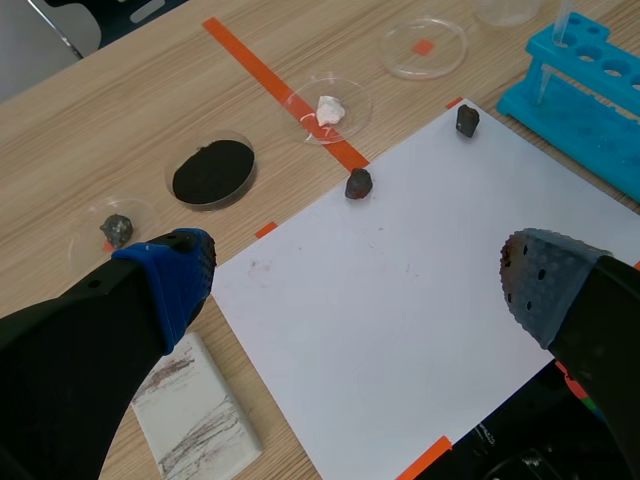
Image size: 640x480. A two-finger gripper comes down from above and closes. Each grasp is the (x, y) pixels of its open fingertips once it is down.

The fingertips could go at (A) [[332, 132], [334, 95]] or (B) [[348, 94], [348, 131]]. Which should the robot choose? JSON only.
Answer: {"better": "A", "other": "slips"}

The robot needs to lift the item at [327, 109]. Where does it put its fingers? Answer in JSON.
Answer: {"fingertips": [[306, 118], [354, 109]]}

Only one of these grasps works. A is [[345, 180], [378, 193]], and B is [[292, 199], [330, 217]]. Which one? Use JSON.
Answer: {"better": "A", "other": "misses"}

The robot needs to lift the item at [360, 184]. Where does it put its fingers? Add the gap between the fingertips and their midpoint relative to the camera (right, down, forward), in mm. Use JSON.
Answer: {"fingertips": [[340, 181], [381, 196]], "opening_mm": 39, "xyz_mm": [32, -50, 340]}

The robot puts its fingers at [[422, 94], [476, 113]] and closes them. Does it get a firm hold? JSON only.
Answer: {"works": false, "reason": "slips"}

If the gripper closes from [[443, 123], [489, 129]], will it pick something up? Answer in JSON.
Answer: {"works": true}

